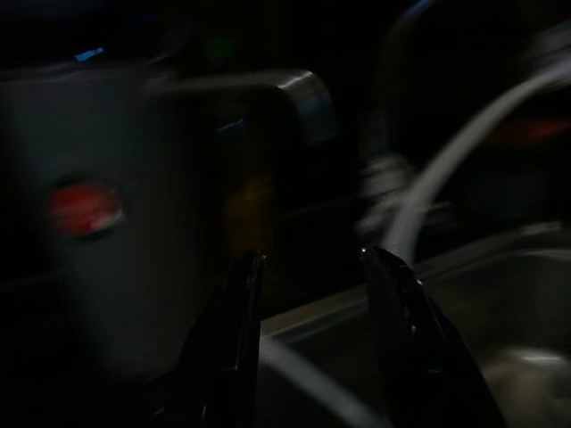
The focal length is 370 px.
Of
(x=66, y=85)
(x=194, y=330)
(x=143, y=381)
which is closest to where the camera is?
(x=194, y=330)

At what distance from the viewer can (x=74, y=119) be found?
22.4 cm

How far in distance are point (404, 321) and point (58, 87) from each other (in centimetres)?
23.5

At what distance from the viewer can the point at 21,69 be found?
0.719 feet

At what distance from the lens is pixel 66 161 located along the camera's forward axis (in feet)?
0.754

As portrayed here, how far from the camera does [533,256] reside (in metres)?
0.521

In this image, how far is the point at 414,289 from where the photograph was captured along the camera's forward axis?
0.082 meters

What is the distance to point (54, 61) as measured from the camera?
228mm

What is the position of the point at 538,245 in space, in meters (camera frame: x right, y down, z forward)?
(0.370, 0.052, 0.528)

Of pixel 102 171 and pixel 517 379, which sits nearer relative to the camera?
pixel 102 171

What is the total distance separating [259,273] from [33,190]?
0.217 m

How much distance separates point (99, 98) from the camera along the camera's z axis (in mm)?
226

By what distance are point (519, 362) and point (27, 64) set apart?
2.251 feet

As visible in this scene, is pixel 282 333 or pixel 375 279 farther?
pixel 282 333

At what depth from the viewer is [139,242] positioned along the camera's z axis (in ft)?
0.875

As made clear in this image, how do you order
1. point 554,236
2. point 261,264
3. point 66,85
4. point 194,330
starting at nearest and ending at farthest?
point 194,330, point 261,264, point 66,85, point 554,236

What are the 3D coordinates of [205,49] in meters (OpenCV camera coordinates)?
(-0.068, -0.134, 0.302)

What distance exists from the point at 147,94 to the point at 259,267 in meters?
0.194

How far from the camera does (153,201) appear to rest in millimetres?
265

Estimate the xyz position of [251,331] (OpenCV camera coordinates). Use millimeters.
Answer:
(-7, 25, 74)

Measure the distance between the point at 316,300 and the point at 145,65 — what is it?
11.88 inches

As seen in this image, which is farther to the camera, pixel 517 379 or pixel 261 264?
pixel 517 379
